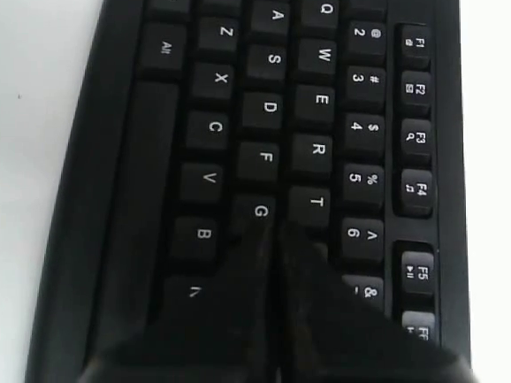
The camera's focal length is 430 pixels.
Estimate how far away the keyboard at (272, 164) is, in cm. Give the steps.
Physical span ≈ 14.3 cm
Opposite edges: (62, 171), (462, 158)
Span in the image = √((462 − 62)² + (171 − 158)²) = 400 px
Distance = focal length × physical span / span in the image = 430 × 14.3 / 400 = 15.4 cm
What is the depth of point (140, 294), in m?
0.14
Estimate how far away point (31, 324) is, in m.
0.15
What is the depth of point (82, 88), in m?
0.16
